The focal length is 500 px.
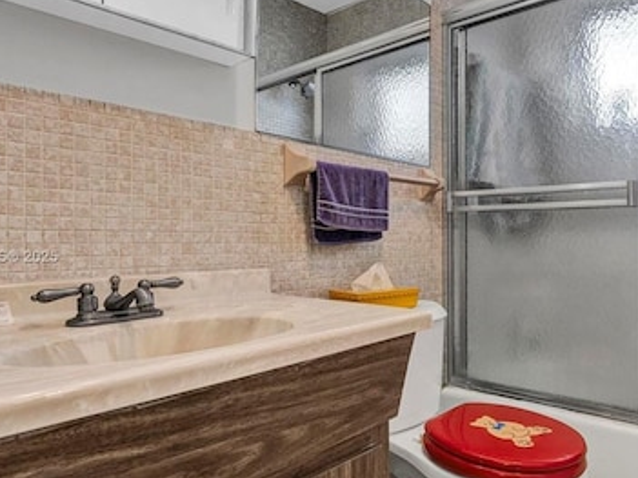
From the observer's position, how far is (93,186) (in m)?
1.09

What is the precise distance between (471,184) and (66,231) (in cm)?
141

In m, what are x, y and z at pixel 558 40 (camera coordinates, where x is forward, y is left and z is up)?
(1.70, -0.86, 0.71)

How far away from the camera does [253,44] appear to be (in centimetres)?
121

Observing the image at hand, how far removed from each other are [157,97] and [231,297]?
18.3 inches

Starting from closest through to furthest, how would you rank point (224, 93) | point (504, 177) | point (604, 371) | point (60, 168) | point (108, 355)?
point (108, 355)
point (60, 168)
point (224, 93)
point (604, 371)
point (504, 177)

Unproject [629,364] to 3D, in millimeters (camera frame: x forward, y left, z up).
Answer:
(1472, -1014, -408)

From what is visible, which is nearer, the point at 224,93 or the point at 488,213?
the point at 224,93

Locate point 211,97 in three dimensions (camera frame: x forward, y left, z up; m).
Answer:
(1.28, 0.24, 0.34)

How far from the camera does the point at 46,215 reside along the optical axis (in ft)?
3.41

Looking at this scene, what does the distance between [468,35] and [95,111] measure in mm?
1482

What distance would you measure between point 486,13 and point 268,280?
1376 millimetres

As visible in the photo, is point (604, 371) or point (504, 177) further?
point (504, 177)

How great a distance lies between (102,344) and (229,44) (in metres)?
0.70

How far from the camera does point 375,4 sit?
1.73m

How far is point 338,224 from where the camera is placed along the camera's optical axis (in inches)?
56.1

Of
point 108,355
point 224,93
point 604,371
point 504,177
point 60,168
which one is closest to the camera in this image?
point 108,355

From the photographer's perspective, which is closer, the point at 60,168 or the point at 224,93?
the point at 60,168

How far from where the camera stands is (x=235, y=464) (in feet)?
2.06

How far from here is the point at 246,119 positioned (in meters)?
1.33

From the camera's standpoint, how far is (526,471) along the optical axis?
1.03 metres

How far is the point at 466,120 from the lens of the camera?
77.5 inches

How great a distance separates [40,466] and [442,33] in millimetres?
1986
